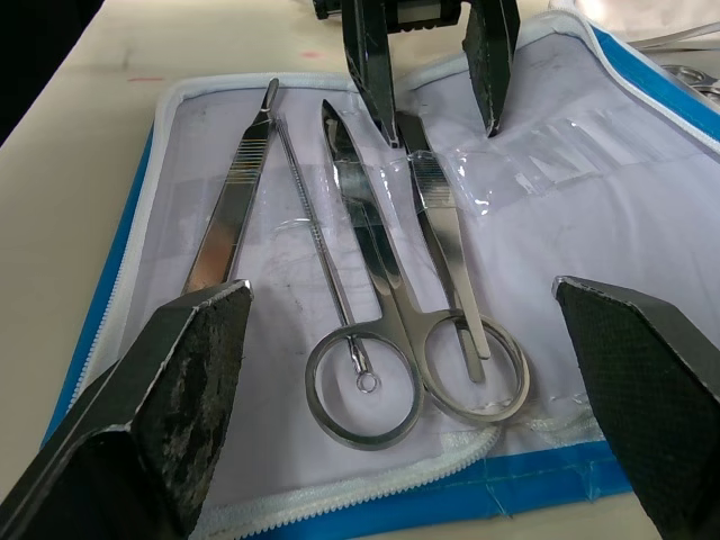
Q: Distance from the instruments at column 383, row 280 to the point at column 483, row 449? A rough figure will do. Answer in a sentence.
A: The distance from the point at column 483, row 449 to the instruments at column 383, row 280 is 2 inches.
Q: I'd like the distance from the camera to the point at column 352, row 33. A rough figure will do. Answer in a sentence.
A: The photo places the point at column 352, row 33 at a depth of 6 inches.
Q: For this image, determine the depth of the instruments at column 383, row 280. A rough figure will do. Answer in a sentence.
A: In this image, the depth of the instruments at column 383, row 280 is roughly 4 inches.
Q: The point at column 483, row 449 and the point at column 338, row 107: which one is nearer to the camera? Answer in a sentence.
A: Between the point at column 483, row 449 and the point at column 338, row 107, the one that comes first in depth is the point at column 483, row 449.
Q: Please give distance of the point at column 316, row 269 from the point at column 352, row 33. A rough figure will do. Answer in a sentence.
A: In the real scene, the point at column 316, row 269 and the point at column 352, row 33 are separated by 4 inches, point to point.
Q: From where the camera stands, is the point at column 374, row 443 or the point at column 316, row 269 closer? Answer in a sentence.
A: For the point at column 374, row 443 versus the point at column 316, row 269, closer to the camera is the point at column 374, row 443.
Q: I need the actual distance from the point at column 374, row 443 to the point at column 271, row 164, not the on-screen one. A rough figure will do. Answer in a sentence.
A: A straight line from the point at column 374, row 443 to the point at column 271, row 164 would be 4 inches long.
